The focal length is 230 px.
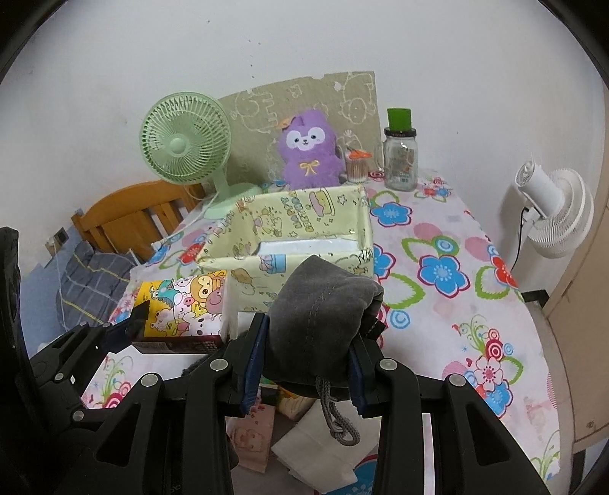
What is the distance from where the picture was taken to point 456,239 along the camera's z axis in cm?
33.4

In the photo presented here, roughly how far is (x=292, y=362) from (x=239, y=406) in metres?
0.039

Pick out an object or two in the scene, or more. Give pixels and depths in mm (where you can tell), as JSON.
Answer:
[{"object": "white fan", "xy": [552, 213]}, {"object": "box", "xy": [244, 262], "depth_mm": 233}, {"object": "grey drawstring pouch", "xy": [324, 316], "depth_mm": 98}]

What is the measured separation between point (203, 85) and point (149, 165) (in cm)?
28.4

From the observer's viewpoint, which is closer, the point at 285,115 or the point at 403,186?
the point at 403,186

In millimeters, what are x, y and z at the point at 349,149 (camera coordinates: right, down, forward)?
(121, -283, 542)

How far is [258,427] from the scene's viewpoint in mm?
174

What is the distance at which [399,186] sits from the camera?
473 millimetres

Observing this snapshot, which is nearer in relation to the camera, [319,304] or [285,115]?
[319,304]

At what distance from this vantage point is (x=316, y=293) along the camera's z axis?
110 millimetres

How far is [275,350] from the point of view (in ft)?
0.334

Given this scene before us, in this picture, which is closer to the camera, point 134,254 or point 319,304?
point 319,304

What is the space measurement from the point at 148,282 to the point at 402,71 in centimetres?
65.2

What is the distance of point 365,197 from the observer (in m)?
0.289

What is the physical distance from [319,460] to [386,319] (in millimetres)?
176

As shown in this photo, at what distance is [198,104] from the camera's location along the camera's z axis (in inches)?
13.61

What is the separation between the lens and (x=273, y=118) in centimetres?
53.7

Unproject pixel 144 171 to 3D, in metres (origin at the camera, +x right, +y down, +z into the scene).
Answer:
(-0.574, -0.323, 0.666)
